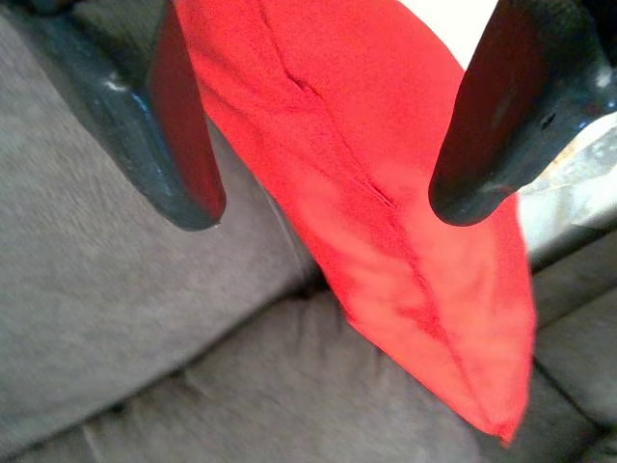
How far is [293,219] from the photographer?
0.206 m

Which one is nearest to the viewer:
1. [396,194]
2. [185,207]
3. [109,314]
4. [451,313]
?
[185,207]

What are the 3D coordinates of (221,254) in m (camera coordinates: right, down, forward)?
(-0.063, 0.016, 0.266)

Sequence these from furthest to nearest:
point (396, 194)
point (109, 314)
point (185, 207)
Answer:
point (109, 314), point (396, 194), point (185, 207)

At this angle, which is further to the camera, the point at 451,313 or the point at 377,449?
the point at 377,449

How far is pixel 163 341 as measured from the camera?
0.947 ft

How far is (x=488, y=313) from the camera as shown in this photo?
229mm

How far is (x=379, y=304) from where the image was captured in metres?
0.225

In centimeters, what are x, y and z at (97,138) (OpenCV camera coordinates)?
(-3.5, -1.5, 6.2)

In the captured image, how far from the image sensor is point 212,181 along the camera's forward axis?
0.298ft

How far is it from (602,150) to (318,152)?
103.7 cm

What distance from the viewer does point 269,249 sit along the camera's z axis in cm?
29.1

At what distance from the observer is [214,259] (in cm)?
26.5

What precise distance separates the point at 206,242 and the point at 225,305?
6.0 cm

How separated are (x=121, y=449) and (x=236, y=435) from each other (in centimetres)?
9.5

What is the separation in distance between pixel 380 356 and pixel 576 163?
90.6 cm

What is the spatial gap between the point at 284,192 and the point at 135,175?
12.3cm

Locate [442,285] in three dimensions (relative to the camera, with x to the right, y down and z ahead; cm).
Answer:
(6.9, 2.9, 20.3)

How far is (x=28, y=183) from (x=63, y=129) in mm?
34

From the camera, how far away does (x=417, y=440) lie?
0.883ft

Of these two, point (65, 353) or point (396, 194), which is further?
point (65, 353)

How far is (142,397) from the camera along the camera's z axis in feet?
0.957

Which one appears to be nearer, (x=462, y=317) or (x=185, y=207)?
(x=185, y=207)
